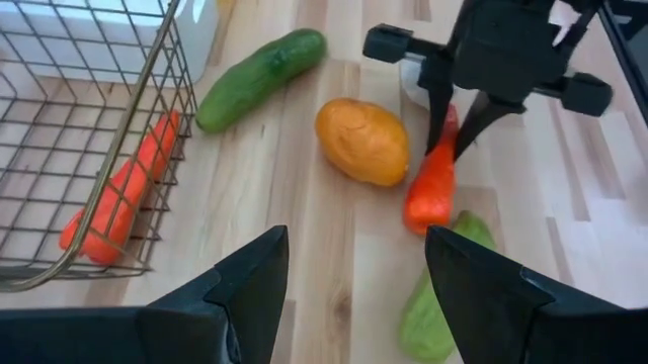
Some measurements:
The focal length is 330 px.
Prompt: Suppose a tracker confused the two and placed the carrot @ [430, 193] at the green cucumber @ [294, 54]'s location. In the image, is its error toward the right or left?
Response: left

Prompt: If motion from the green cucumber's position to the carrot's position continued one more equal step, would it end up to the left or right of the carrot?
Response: right

